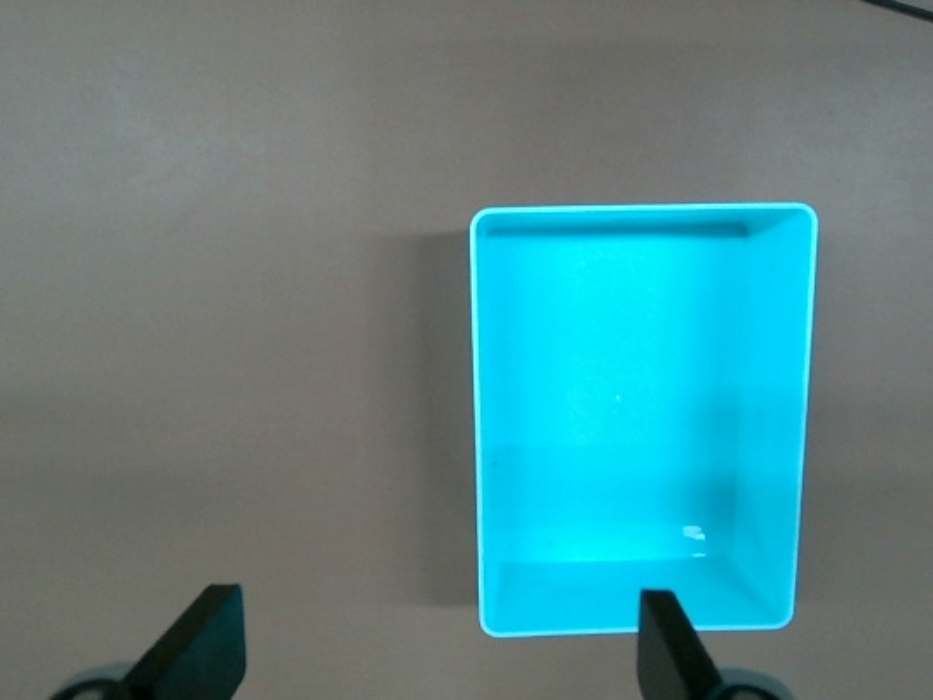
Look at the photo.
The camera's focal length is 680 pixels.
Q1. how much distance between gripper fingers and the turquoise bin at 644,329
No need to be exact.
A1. Roughly 0.42 m.

